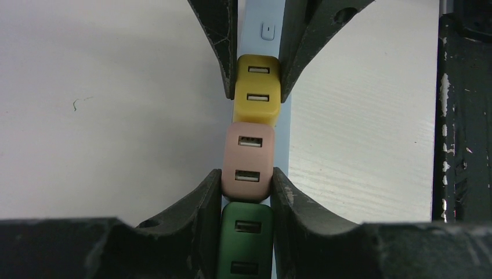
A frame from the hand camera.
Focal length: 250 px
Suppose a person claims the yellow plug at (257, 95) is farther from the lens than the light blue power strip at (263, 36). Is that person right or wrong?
Wrong.
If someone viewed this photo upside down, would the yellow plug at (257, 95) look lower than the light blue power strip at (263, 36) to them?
No.
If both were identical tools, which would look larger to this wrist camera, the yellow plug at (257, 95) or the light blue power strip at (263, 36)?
The yellow plug.
